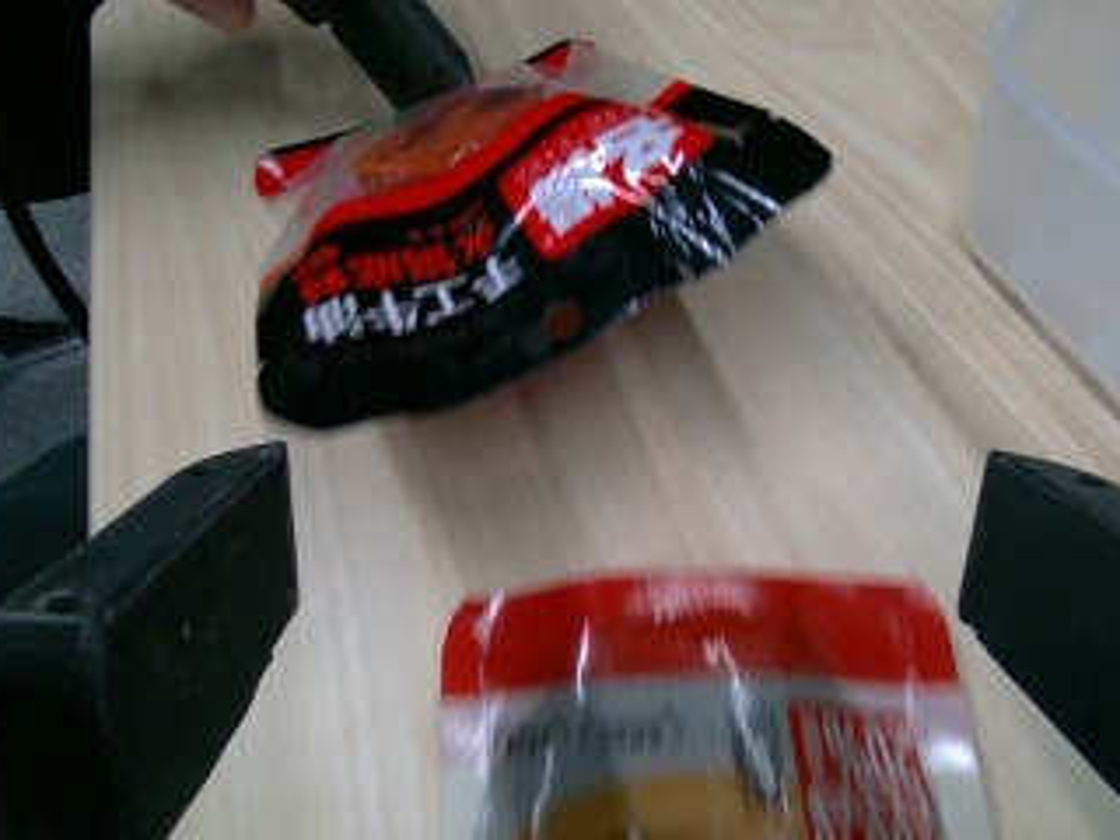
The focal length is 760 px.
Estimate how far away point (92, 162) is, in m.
0.269
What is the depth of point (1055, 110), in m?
0.144
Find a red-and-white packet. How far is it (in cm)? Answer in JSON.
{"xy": [694, 708], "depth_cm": 12.4}
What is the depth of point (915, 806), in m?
0.119
